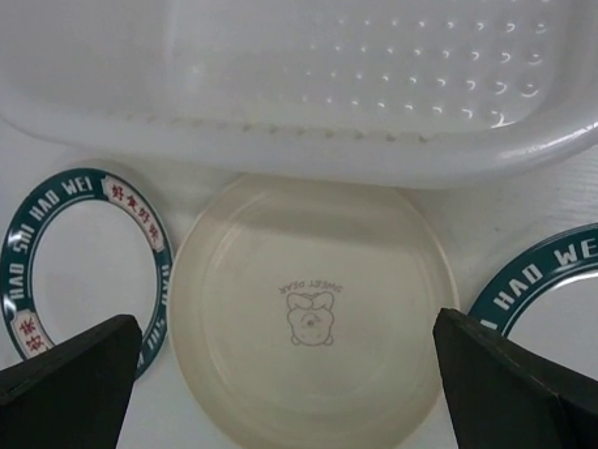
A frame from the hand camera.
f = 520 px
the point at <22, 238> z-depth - 17.2 in
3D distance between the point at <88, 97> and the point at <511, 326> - 11.3 in
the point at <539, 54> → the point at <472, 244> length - 4.6 in
